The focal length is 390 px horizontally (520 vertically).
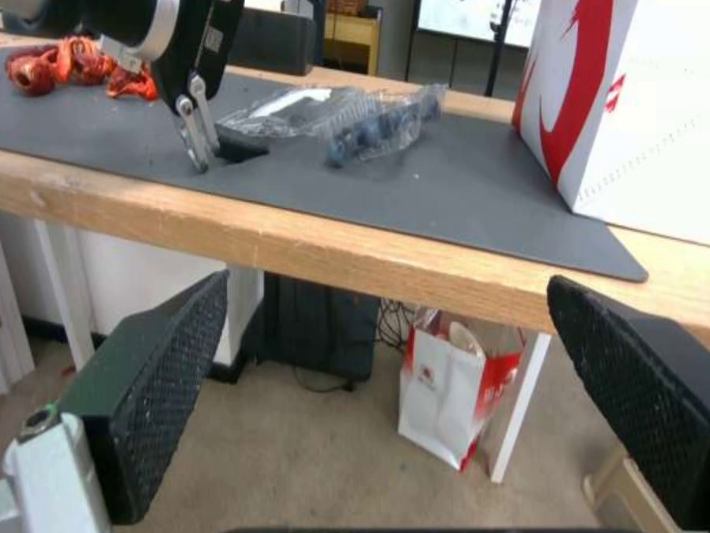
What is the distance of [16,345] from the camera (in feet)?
3.730

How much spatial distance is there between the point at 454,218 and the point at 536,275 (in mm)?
70

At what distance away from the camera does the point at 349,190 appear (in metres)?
0.312

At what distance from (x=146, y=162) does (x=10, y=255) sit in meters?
1.253

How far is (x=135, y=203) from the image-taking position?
0.830 ft

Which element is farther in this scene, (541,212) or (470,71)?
(470,71)

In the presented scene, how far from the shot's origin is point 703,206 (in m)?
0.312

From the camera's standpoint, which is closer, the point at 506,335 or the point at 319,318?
the point at 506,335

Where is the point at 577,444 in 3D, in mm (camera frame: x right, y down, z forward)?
(720, 431, 1234)

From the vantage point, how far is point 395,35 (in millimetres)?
2662

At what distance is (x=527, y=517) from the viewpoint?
3.413ft

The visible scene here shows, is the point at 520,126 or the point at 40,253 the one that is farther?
the point at 40,253

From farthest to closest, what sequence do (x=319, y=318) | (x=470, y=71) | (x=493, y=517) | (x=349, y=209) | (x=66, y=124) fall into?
1. (x=470, y=71)
2. (x=319, y=318)
3. (x=493, y=517)
4. (x=66, y=124)
5. (x=349, y=209)

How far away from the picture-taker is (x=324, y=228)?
0.844ft

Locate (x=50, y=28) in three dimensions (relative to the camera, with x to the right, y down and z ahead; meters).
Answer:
(-0.169, -0.099, 0.211)

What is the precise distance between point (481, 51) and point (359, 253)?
2762 mm

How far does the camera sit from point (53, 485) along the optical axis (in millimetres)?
56

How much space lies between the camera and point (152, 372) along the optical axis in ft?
0.248

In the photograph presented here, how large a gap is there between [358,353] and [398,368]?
15.8cm

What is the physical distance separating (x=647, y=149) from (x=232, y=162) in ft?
1.113

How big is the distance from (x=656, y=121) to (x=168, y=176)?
1.240 ft

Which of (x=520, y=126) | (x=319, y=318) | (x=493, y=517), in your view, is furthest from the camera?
(x=319, y=318)

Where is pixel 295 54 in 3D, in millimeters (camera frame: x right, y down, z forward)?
(-109, -292, 703)
